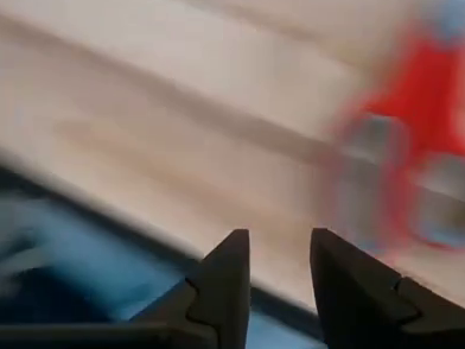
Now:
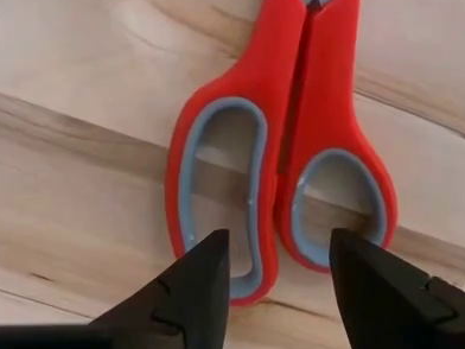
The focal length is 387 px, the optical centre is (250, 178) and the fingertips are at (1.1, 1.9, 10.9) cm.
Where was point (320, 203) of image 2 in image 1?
[445, 197]
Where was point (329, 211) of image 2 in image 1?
[452, 204]
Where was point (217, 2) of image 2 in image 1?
[368, 46]
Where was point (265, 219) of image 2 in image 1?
[392, 207]
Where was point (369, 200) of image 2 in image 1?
out of view
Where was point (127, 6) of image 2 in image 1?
[301, 49]
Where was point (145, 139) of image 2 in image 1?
[312, 138]
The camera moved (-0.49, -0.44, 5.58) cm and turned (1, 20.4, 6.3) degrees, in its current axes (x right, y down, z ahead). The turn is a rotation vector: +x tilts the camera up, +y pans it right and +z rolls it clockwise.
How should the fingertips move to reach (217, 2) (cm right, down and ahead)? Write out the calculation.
Match in image 1: (368, 46)
Lens distortion: small
Without the rotation = (368, 46) rotated by (-1, -20.4, -6.3) degrees = (213, 54)
Shift in y = 54 − 2 = 52 px
Pixels from centre = 54 − 178 = -124 px
Depth = (focal length × move down − pixels from centre × move ahead) ÷ shift = (387 × (-0.44) − (-124) × 5.58) ÷ 52 = (-170.28 − (-691.92)) ÷ 52 = 521.64 ÷ 52 = 10.0 cm
Right of the camera = (x − centre x) × depth ÷ focal length = (217 − 250) × 10.0 ÷ 387 = -0.9 cm
Down from the camera = (y − centre y) × depth ÷ focal length = (2 − 178) × 10.0 ÷ 387 = -4.5 cm
Offset = (right, down, depth) − fingertips = (-0.9, -4.5, 10.0) − (1.1, 1.9, 10.9) = (-2.0, -6.4, -0.9) cm
Would closing now pinch that exact spot? no
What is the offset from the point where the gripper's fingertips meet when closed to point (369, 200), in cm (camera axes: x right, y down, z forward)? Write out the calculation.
Match in image 1: out of view, so can't triangulate
Depth by eye ≈ 12.6 cm
Right of the camera = (x − centre x) × depth ÷ focal length = (369 − 250) × 12.6 ÷ 387 = 3.9 cm
Down from the camera = (y − centre y) × depth ÷ focal length = (200 − 178) × 12.6 ÷ 387 = 0.7 cm
Offset = (right, down, depth) − fingertips = (3.9, 0.7, 12.6) − (1.1, 1.9, 10.9) = (2.8, -1.2, 1.7) cm
Would closing now pinch that exact spot? no
